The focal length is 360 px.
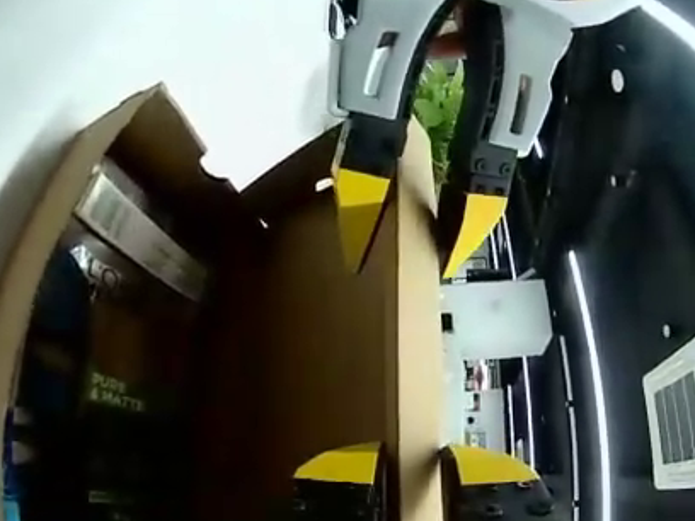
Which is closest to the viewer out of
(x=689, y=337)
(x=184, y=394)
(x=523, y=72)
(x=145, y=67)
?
(x=523, y=72)

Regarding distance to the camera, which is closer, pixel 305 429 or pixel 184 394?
pixel 305 429

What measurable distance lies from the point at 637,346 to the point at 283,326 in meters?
3.428

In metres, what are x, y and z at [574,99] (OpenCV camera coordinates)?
(2.520, -1.922, 3.212)

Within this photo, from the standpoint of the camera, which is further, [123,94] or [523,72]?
[123,94]

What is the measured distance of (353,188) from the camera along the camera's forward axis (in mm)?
142

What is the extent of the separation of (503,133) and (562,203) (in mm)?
4576

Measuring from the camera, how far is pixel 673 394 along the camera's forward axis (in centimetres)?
163.8

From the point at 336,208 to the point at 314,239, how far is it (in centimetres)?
2.5

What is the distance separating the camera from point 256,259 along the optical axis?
266 mm

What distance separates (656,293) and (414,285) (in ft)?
10.415

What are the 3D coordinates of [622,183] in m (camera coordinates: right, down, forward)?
(2.528, -0.784, 2.577)

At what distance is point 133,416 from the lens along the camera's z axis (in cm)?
16.9

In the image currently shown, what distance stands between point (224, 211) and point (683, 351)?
2837 millimetres

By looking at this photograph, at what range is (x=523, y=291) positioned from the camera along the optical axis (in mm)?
4998

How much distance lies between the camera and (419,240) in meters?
0.155

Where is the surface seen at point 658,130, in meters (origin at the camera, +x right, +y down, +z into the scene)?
(2.417, -1.120, 1.918)

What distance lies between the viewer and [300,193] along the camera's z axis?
0.861ft

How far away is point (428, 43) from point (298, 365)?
0.569 feet

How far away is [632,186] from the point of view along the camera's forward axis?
7.929 ft

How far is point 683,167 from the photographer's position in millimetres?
1673

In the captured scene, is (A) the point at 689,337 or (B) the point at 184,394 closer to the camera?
(B) the point at 184,394

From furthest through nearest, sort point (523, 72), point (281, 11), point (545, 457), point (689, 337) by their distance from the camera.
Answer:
point (545, 457) → point (689, 337) → point (281, 11) → point (523, 72)
